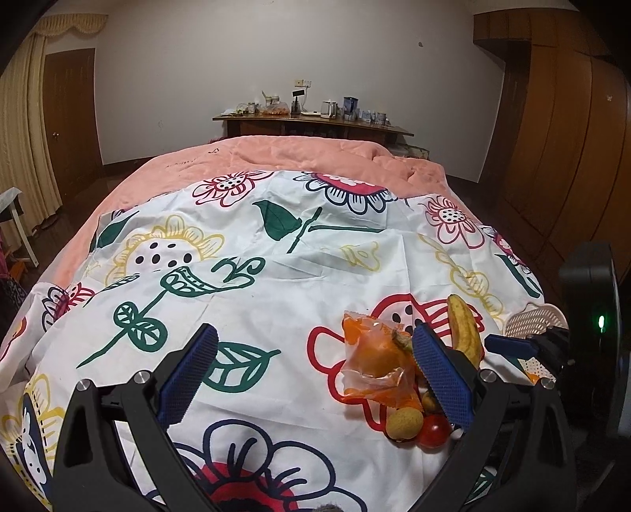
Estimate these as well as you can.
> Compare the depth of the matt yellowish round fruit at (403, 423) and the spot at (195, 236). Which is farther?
The spot at (195, 236) is deeper.
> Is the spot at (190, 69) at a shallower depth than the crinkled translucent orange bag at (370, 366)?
No.
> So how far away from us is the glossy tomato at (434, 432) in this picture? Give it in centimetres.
Around 12.9 cm.
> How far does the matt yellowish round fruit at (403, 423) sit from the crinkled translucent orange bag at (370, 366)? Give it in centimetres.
Close to 5.4 cm.
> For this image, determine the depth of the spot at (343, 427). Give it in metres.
Depth: 0.141 m.
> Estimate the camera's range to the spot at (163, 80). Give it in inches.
The camera is 76.2 in from the spot at (163, 80).
